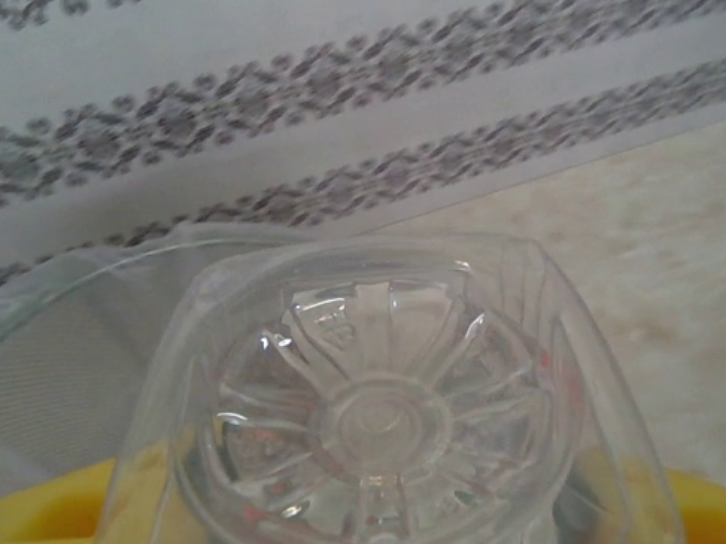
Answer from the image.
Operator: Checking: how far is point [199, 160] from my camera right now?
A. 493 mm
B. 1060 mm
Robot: A. 493 mm
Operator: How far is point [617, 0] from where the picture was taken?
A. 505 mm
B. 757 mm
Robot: A. 505 mm
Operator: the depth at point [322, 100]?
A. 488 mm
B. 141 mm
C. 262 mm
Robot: A. 488 mm
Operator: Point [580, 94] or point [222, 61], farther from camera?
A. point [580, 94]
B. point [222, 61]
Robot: A. point [580, 94]
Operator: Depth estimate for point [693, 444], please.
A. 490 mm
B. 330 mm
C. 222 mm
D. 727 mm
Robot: A. 490 mm
